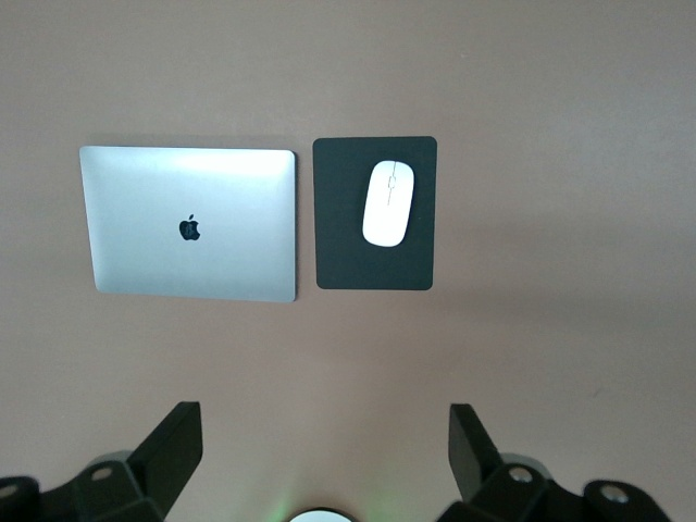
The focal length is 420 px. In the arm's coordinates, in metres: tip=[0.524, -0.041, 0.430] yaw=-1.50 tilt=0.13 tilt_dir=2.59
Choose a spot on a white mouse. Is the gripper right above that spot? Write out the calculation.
White mouse: pixel (389, 190)
Where the gripper would land: (368, 250)
Error right in the image ~ 0.030 m
Error up in the image ~ 0.082 m
Image right, in the arm's axes = (cos(yaw), sin(yaw)) = (cos(-1.50), sin(-1.50)) = (0.071, -0.997)
Image up, in the arm's axes = (-sin(yaw), cos(yaw)) = (0.997, 0.071)
Move = error right * image right + error up * image up = 0.030 * (0.071, -0.997) + 0.082 * (0.997, 0.071) = (0.084, -0.024) m
New position = tip + move = (0.524, -0.041) + (0.084, -0.024) = (0.608, -0.065) m
Distance to move = sqrt(0.084**2 + (-0.024)**2) = 0.087 m
Lined up (within 0.02 m)? 0.087 >= 0.02, so no
